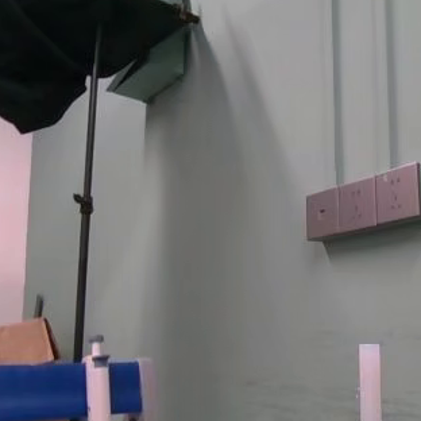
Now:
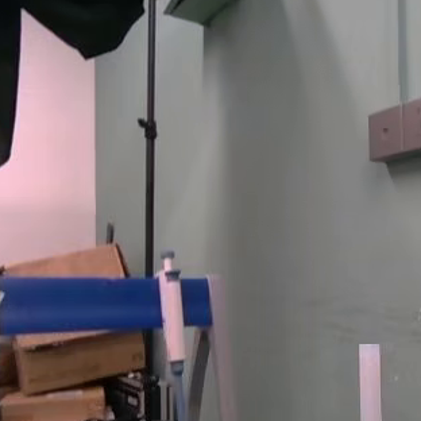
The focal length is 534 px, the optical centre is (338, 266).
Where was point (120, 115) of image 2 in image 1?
[56, 189]
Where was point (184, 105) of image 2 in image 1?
[123, 179]
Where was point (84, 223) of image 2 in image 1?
[10, 295]
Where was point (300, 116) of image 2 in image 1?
[239, 195]
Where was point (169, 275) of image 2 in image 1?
[97, 361]
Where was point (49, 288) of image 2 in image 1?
out of view
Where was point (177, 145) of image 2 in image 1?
[114, 218]
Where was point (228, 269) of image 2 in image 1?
[163, 345]
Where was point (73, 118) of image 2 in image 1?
[6, 187]
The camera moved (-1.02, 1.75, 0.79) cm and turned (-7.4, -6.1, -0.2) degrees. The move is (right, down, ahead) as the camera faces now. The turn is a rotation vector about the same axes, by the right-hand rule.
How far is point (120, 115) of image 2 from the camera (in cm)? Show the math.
Match in image 1: (56, 189)
Lens distortion: small
Without the rotation = (56, 189) rotated by (7.4, 6.1, 0.2) degrees = (119, 122)
Shift in y = 122 − 115 = 7 px, too small to triangulate
Depth ≈ 231.0 cm
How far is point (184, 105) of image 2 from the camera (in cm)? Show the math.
Match in image 1: (123, 179)
Lens distortion: small
Without the rotation = (123, 179) rotated by (7.4, 6.1, 0.2) degrees = (182, 110)
Shift in y = 110 − 105 = 5 px, too small to triangulate
Depth ≈ 171.4 cm
